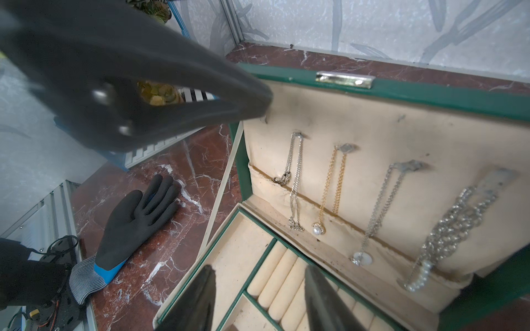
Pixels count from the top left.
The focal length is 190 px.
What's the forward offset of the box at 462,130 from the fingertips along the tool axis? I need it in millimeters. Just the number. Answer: 35
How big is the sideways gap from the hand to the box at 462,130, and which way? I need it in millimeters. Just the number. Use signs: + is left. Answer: -107
